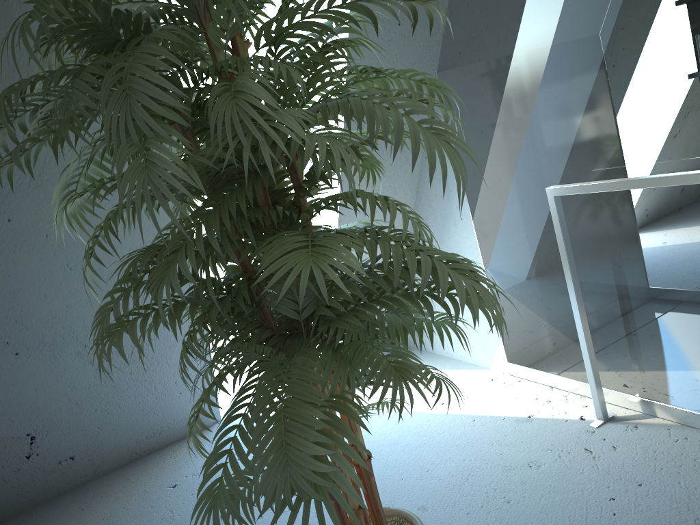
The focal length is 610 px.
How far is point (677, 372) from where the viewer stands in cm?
196

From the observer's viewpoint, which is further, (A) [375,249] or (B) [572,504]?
(B) [572,504]

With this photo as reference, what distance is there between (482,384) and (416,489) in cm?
78

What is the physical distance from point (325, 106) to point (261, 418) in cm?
53

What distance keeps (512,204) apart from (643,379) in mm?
785

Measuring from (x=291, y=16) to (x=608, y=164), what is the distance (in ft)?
3.98

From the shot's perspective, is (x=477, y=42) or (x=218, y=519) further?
(x=477, y=42)

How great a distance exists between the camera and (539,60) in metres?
2.03

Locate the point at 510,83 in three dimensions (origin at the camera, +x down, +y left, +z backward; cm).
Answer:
(-64, -57, -217)

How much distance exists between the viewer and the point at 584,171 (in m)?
2.02

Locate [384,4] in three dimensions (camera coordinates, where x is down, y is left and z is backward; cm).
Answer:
(-51, -7, -119)

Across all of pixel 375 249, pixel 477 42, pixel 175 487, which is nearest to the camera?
pixel 375 249

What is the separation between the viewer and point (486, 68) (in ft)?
7.38

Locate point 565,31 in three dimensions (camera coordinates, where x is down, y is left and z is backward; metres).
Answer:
(-0.72, -0.68, -1.90)

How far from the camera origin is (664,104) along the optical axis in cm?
170

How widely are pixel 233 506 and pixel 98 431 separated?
189cm

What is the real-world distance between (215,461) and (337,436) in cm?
33

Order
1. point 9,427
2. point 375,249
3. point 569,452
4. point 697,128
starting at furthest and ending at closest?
1. point 9,427
2. point 569,452
3. point 697,128
4. point 375,249

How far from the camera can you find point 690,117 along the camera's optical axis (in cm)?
165

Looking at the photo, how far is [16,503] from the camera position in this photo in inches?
107

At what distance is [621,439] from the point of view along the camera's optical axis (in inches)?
79.4

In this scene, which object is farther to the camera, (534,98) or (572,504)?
(534,98)

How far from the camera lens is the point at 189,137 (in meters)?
1.25
